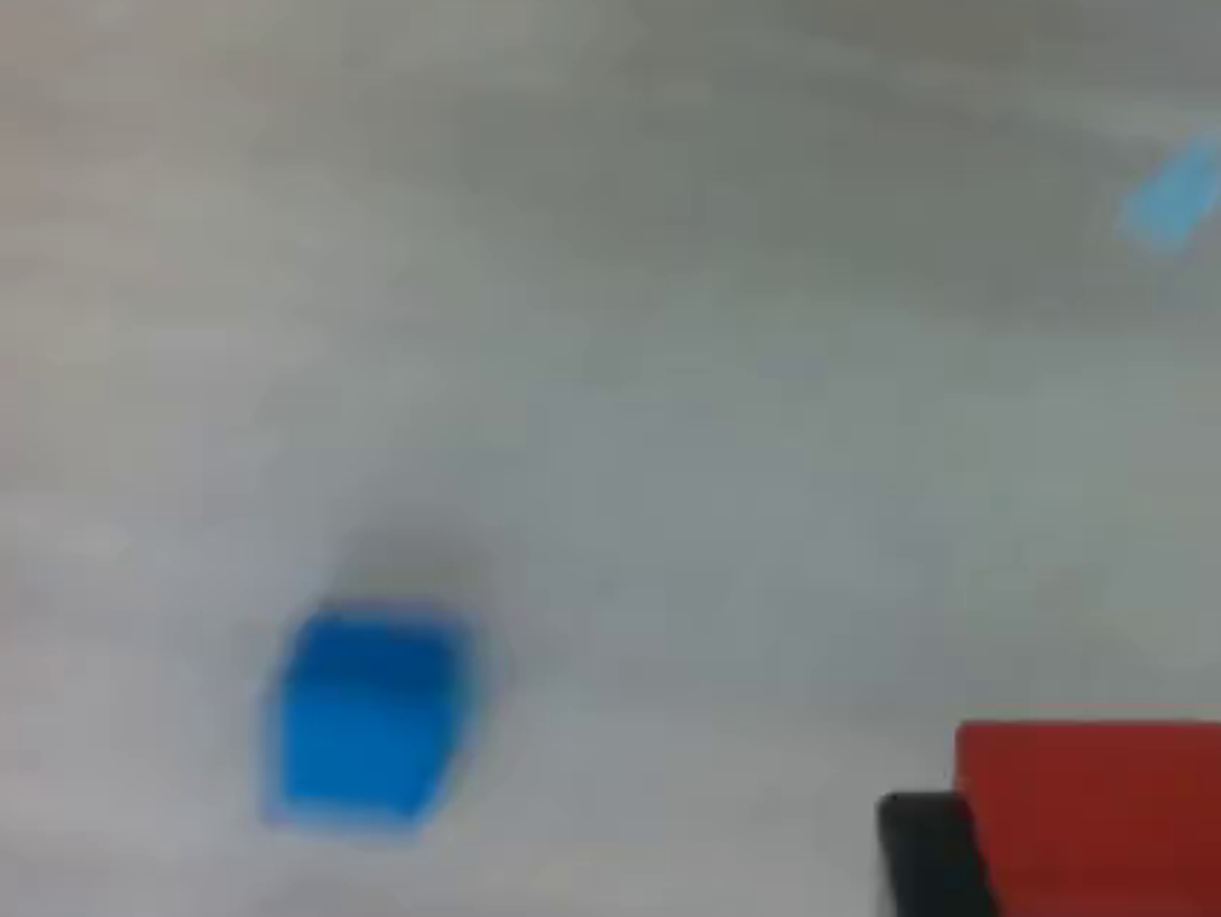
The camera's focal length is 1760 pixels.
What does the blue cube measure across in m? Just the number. 0.030
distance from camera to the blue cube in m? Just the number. 0.281
